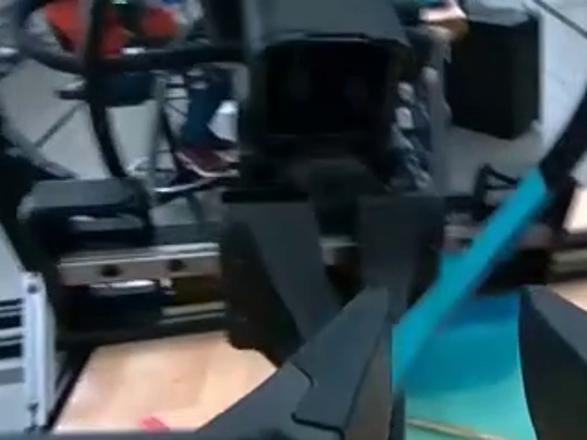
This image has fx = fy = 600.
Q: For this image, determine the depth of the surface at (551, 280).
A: 0.635 m
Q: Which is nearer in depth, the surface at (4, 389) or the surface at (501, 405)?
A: the surface at (501, 405)
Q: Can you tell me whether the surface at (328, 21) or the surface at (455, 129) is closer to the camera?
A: the surface at (328, 21)
